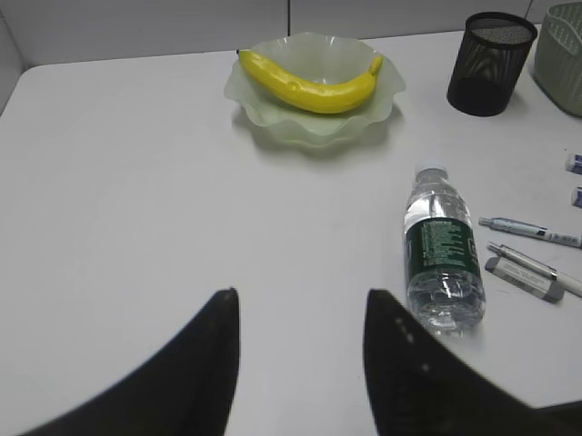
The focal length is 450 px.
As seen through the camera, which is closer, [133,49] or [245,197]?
[245,197]

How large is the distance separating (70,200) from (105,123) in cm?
13.4

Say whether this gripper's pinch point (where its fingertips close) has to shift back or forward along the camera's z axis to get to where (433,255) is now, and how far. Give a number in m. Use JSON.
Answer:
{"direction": "forward", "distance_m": 0.229}

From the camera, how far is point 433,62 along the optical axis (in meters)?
0.669

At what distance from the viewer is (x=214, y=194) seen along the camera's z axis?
1.592 feet

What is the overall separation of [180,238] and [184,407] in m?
0.387

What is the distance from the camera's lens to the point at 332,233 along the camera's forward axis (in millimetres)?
446

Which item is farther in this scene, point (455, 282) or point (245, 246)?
point (245, 246)

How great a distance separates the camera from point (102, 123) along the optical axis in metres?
0.574

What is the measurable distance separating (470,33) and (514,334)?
1.142 feet

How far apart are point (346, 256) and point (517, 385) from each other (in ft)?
0.557

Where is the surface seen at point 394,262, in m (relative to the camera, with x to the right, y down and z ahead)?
(0.097, 0.058, 0.422)

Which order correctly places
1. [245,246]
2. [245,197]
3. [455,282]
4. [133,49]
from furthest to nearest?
[133,49] > [245,197] > [245,246] > [455,282]

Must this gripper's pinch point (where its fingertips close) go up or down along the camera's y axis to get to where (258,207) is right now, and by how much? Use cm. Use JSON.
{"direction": "up", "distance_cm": 2.8}

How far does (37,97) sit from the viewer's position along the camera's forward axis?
0.614m

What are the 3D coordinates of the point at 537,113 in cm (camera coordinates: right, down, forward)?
(31.6, -11.2, 57.9)

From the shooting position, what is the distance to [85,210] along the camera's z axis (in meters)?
0.471

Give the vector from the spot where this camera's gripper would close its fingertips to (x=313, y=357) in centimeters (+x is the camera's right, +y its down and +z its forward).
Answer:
(1.5, 9.0, 24.0)

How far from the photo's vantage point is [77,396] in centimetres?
34.1

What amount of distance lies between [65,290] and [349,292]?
0.255 meters

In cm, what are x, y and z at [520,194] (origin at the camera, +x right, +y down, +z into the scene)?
(24.4, -0.7, 48.0)

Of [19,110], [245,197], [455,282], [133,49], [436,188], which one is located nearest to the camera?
[455,282]

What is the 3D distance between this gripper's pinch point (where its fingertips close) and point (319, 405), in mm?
245

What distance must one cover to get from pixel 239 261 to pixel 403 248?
0.158m

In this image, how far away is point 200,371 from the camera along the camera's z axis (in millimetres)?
79

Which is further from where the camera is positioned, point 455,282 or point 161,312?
point 161,312

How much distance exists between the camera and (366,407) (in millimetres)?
334
